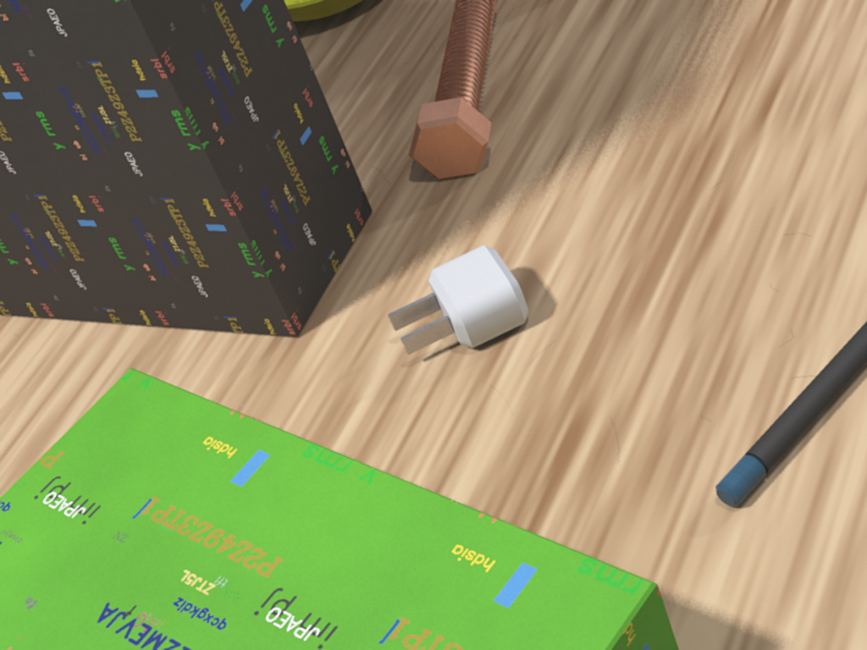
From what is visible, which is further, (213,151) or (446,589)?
(213,151)

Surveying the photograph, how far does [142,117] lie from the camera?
1.421ft

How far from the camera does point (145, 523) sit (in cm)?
38.5

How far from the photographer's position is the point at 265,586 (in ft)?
1.17

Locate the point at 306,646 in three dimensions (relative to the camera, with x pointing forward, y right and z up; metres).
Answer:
(0.340, -0.029, -0.073)

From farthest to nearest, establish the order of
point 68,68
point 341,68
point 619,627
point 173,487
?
point 341,68 → point 68,68 → point 173,487 → point 619,627

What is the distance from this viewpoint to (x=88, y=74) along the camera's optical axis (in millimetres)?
429

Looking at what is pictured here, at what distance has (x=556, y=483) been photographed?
1.333 feet

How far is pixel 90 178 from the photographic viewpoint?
464mm

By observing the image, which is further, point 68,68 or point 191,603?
point 68,68

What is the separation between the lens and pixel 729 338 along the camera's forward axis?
0.43 m

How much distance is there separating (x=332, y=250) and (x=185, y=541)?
14.9cm

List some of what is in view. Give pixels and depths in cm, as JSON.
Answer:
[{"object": "bolt", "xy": [454, 112], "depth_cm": 50.6}]

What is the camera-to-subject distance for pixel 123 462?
40.4 cm

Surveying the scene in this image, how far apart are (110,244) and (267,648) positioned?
7.33 inches

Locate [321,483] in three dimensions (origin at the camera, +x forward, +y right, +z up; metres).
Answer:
(0.376, -0.028, -0.040)

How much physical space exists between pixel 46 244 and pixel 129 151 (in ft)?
0.23

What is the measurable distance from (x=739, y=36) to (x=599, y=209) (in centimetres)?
9.7
